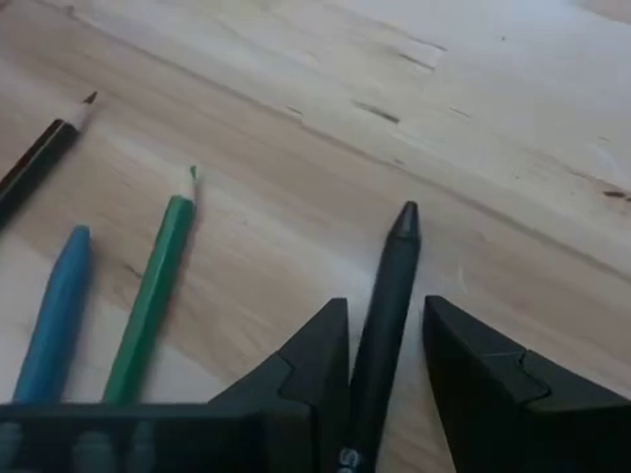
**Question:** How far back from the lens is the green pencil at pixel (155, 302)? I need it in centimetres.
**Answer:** 11.5cm

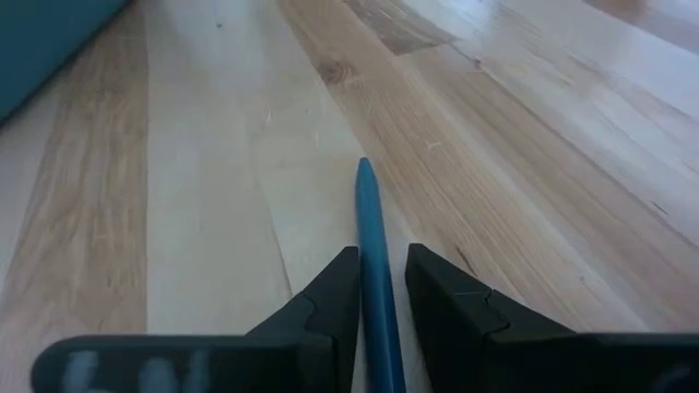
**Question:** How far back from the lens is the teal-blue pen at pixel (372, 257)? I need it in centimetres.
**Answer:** 7.9cm

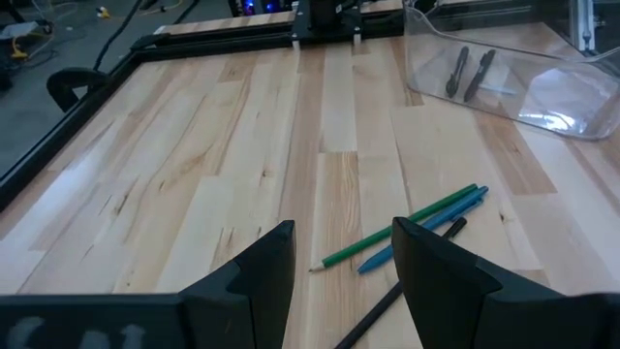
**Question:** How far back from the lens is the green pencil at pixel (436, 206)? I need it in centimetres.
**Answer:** 28.5cm

